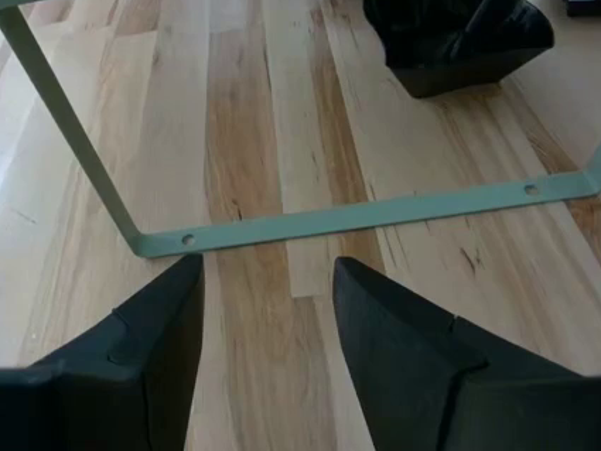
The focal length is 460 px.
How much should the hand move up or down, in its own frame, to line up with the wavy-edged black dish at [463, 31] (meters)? The gripper should go 0.058 m up.
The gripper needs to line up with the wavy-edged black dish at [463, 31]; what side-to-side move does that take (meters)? Roughly 0.135 m to the right.
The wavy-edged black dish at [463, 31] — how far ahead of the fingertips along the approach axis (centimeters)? Close to 21.5 cm.
